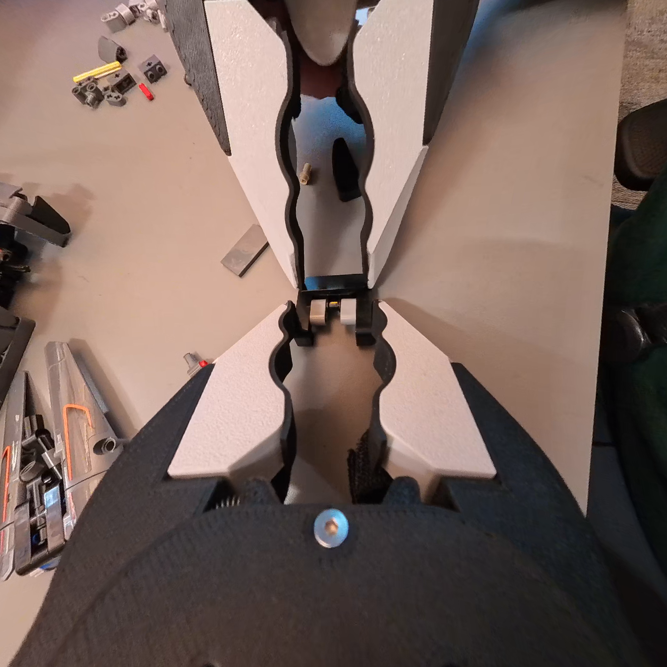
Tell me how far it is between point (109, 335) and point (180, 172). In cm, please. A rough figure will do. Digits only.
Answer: 12
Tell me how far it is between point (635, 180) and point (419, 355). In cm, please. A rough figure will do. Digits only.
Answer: 27
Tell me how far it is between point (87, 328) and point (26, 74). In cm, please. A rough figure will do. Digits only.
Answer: 25
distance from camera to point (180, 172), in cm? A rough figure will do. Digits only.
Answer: 19
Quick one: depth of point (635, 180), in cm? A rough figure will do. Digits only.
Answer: 22
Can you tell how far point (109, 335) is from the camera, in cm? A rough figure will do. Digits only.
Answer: 17
